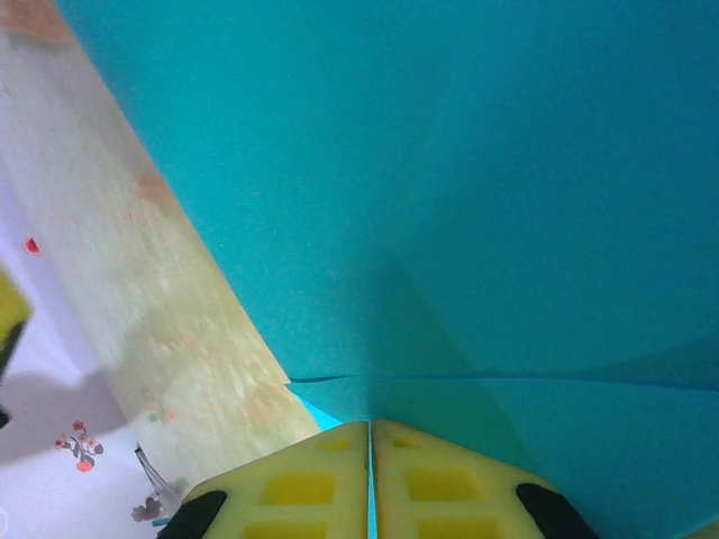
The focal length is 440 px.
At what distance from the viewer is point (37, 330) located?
570mm

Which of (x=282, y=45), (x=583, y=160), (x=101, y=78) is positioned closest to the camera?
(x=583, y=160)

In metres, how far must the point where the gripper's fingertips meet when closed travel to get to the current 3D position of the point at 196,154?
0.079

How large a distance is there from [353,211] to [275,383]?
0.241 feet

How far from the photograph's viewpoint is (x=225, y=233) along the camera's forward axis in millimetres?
113

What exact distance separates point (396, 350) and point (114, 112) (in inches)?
4.82

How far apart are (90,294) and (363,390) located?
323 mm

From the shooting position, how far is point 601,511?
0.062 meters

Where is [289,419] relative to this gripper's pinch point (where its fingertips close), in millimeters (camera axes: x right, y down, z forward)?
(-24, 9, 40)

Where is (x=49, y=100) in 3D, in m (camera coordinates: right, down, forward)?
(-0.140, -0.076, 0.194)

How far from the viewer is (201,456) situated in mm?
264

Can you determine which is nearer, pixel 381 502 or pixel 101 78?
pixel 381 502

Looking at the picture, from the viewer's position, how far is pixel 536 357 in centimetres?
6.1

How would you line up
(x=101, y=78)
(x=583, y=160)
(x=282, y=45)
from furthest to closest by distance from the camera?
(x=101, y=78)
(x=282, y=45)
(x=583, y=160)

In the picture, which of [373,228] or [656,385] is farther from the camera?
[373,228]

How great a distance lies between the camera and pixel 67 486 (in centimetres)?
58.2

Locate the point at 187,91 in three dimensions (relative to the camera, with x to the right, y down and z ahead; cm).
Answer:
(-3.9, -4.0, 9.8)

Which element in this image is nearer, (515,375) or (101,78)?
(515,375)

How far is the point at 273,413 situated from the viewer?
141 millimetres

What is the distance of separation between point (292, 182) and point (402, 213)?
0.026m

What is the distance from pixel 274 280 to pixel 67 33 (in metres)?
0.116

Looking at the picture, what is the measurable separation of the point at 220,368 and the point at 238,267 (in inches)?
2.52

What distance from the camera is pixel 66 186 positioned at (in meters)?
0.243

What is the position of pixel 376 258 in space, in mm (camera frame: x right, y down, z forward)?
(2, -2, 76)

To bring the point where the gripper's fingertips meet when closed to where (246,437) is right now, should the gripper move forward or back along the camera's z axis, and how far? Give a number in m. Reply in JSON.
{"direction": "forward", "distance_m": 0.083}

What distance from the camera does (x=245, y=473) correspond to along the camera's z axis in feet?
0.228

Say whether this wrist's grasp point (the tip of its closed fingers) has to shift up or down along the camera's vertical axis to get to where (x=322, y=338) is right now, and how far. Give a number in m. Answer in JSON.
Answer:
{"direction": "up", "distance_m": 0.021}
